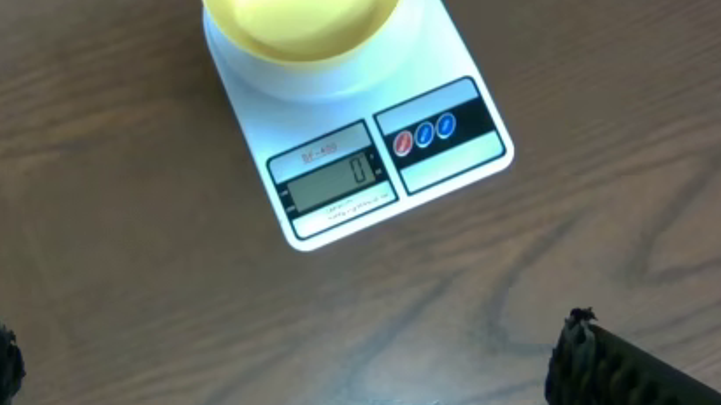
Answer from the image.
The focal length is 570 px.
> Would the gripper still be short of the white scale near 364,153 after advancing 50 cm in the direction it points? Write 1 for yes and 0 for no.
0
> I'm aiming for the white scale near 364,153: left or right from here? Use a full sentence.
Measured against the claw, the white scale near 364,153 lies right.
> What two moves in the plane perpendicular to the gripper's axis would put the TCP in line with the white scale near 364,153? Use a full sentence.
Aligning the claw with the white scale near 364,153 in the gripper's frame takes 4.7 cm to the right and 8.4 cm down.
